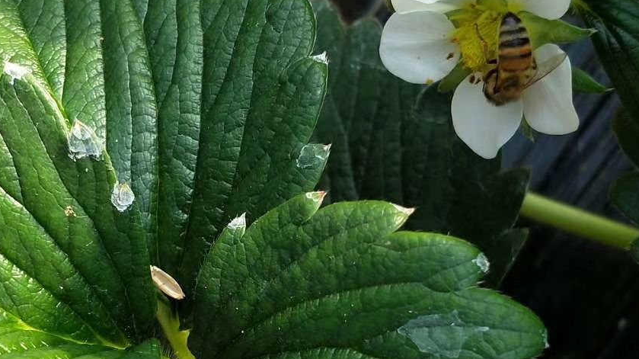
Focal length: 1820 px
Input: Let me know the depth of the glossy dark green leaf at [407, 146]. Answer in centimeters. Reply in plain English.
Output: Close to 27.7 centimetres.
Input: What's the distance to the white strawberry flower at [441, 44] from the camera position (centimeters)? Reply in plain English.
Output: Its depth is about 23.8 centimetres.
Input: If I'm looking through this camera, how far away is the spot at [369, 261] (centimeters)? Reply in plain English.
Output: About 22.8 centimetres from the camera.
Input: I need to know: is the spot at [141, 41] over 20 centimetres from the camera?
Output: yes
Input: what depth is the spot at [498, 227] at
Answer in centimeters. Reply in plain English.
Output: It's roughly 26.9 centimetres from the lens.
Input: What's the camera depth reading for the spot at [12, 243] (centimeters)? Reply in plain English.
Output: It's about 23.7 centimetres away.
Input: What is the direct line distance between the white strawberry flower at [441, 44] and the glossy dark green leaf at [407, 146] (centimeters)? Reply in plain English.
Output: It comes to 4.0 centimetres.
